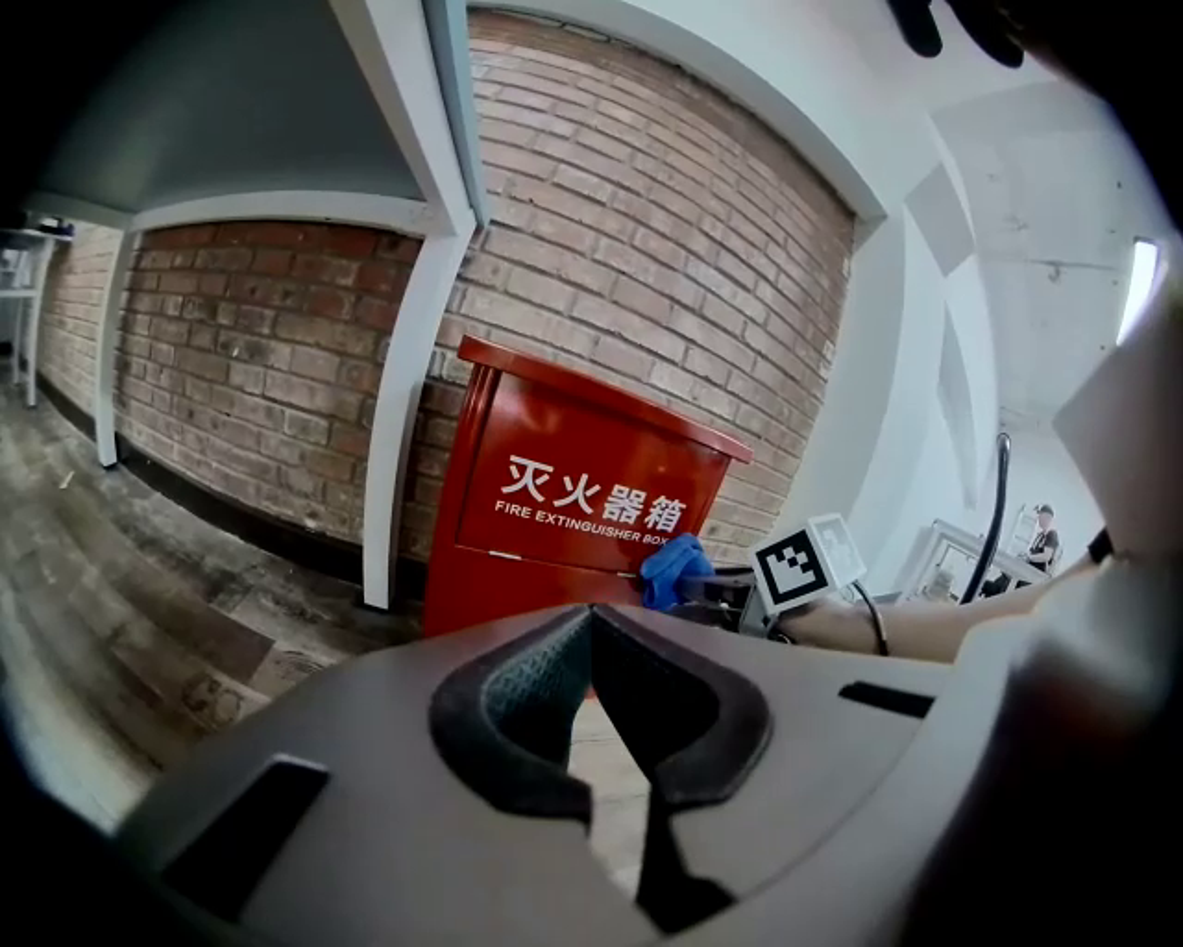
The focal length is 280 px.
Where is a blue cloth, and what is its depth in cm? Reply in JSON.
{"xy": [679, 557], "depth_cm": 34.0}
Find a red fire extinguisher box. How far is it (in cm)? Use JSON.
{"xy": [573, 478], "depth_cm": 29.6}
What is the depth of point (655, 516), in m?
0.335
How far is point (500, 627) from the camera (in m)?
0.085
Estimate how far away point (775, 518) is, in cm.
74.0
